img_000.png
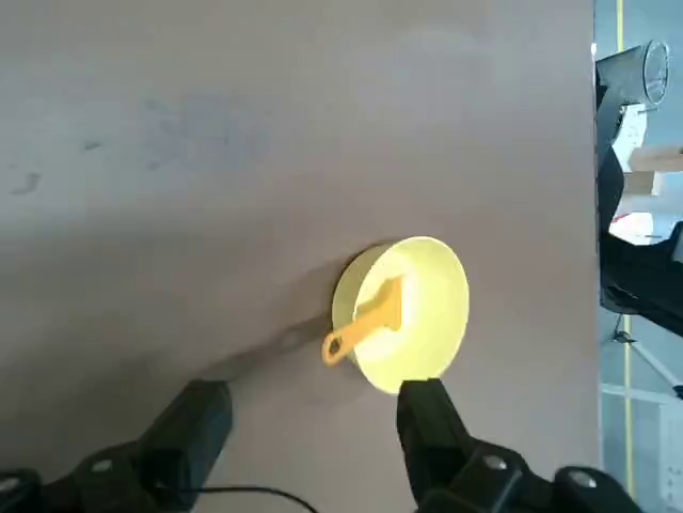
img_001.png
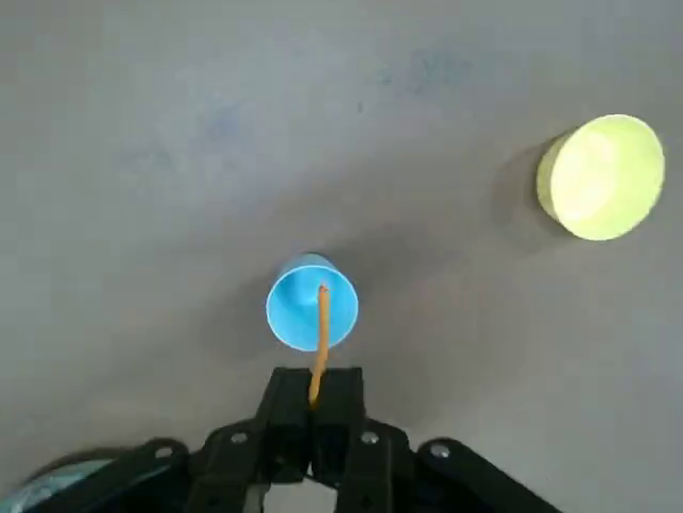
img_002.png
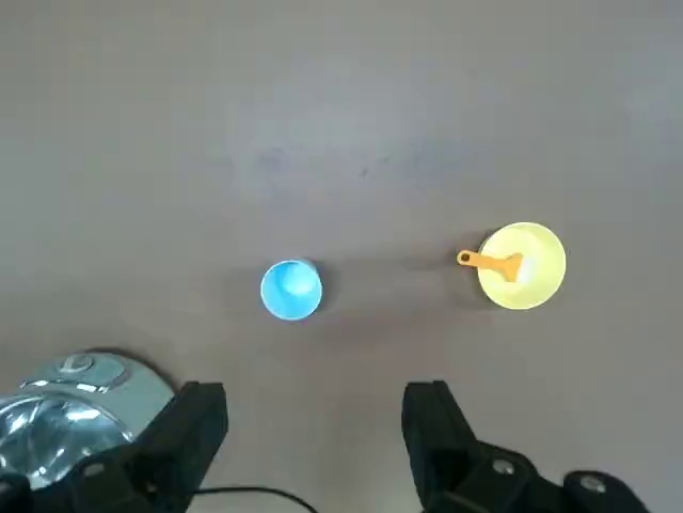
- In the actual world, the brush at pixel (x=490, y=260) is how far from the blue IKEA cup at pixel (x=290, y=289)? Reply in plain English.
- I get 278 millimeters.
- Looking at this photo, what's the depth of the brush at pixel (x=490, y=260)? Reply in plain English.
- The brush at pixel (x=490, y=260) sits about 552 millimeters away.
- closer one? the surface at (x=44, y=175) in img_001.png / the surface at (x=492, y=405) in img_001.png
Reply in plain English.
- The surface at (x=44, y=175) in img_001.png is closest.
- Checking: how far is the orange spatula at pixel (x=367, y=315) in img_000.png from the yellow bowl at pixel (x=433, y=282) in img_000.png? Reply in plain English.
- That's roughly 91 millimeters.
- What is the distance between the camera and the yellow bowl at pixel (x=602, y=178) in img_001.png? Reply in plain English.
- Estimated at 437 millimeters.
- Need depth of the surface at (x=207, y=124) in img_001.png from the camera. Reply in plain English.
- Its depth is about 373 millimeters.
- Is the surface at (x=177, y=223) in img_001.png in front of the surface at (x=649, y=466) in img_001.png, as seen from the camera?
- yep
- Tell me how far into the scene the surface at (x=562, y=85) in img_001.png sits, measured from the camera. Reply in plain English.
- Maybe 410 millimeters.
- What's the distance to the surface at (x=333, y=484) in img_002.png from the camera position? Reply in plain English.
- Somewhere near 655 millimeters.
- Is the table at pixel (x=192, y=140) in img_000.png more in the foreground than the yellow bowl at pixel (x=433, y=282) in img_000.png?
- yep
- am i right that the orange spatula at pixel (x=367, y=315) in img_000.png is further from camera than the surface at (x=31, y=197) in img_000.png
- yep
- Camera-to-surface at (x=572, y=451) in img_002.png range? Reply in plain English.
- It's roughly 645 millimeters from the lens.
